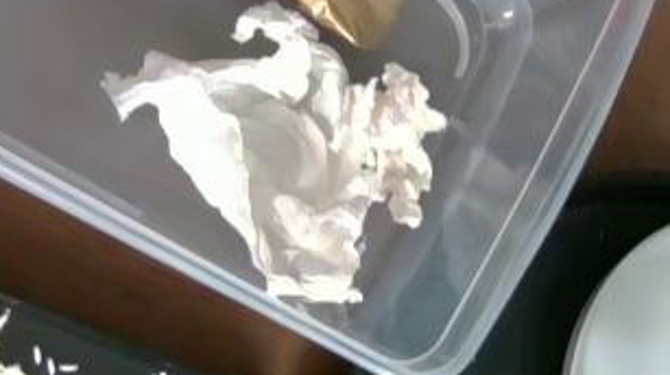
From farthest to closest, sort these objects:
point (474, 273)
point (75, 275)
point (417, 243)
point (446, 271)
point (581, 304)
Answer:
point (581, 304)
point (417, 243)
point (75, 275)
point (446, 271)
point (474, 273)

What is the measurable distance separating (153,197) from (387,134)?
95mm

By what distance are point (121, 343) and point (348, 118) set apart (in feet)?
0.399

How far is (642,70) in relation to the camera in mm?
367

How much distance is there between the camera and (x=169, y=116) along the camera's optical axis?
0.269 meters

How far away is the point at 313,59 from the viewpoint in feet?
0.915

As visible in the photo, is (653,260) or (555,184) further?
(653,260)

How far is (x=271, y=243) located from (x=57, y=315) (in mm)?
85

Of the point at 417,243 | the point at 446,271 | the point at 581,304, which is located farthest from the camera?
the point at 581,304

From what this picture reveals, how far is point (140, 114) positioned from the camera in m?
0.292

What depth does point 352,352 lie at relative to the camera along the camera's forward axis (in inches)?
8.28

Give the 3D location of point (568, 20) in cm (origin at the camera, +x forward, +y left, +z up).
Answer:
(29.3, -9.9, 7.0)

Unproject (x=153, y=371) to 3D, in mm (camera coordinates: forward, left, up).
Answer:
(285, 69, -72)

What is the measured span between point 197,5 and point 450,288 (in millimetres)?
155

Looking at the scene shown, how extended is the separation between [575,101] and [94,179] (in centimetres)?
18.2

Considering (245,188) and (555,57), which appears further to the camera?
(555,57)

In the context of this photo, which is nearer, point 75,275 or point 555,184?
point 555,184

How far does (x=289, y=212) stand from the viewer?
262 mm

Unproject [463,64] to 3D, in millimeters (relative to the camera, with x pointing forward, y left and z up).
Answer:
(332, -61, 57)

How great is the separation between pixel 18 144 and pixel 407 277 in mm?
155

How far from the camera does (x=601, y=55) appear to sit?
0.803 ft

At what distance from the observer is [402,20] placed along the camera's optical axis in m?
0.325

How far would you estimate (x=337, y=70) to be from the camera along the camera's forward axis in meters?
0.288
